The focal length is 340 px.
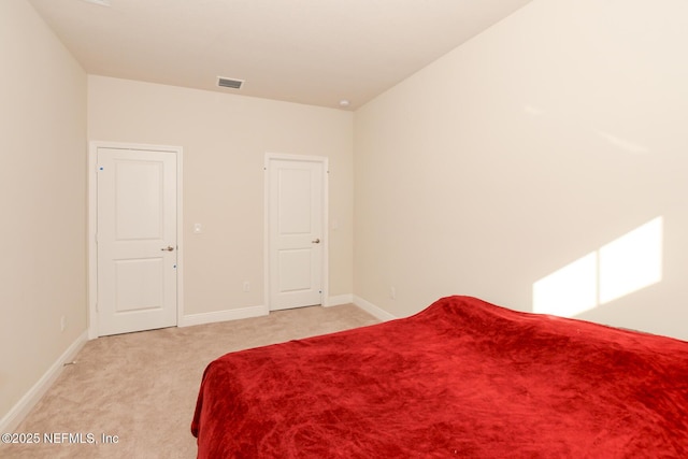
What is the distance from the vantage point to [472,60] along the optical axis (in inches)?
110

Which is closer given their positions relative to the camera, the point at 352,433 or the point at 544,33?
the point at 352,433

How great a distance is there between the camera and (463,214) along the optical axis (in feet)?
9.56

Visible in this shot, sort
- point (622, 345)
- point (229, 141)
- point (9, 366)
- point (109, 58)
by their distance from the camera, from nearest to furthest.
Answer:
point (622, 345) → point (9, 366) → point (109, 58) → point (229, 141)

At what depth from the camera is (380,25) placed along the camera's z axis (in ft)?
8.59

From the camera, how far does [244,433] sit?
3.77 ft

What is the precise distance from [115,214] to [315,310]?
2.65m

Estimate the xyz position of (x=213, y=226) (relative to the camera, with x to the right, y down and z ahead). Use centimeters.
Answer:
(-161, -4, 414)

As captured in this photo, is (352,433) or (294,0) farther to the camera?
(294,0)

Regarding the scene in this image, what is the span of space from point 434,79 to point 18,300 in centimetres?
372

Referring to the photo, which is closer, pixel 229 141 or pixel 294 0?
pixel 294 0

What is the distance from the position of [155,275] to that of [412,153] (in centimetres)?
325

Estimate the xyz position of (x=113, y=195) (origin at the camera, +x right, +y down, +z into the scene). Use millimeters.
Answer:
(-2551, -381, 3709)

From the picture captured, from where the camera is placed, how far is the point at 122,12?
2.48 meters

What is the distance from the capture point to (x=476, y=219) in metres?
2.78

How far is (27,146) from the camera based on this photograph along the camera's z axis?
7.67 feet

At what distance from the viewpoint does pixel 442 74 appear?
3.13 meters

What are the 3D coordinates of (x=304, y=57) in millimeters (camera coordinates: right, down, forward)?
(-372, -1629, 3176)

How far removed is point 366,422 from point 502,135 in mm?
2232

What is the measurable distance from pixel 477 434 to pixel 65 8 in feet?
11.9

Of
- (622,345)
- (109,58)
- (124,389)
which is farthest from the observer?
(109,58)

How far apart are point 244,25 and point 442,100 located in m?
1.82

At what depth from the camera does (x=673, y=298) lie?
1629mm
